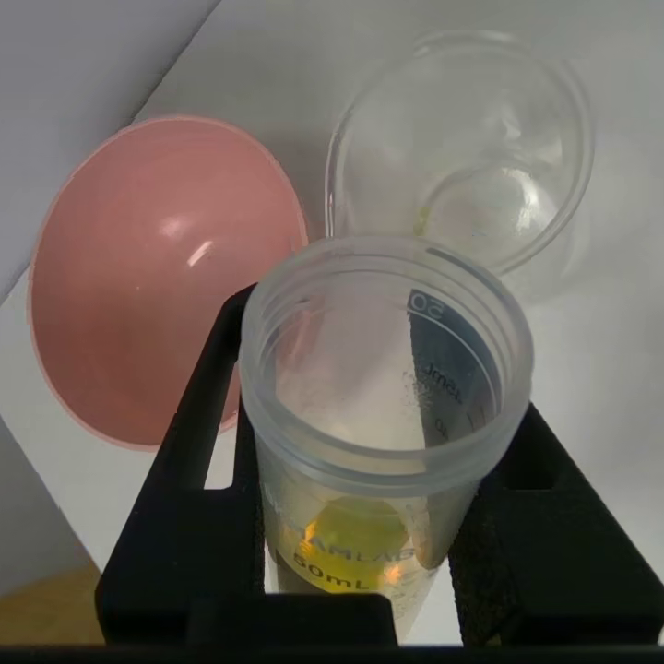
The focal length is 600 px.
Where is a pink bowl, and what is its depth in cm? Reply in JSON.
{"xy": [173, 222], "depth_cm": 32.7}
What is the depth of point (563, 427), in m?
0.270
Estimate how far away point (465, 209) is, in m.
0.293
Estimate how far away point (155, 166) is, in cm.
29.6
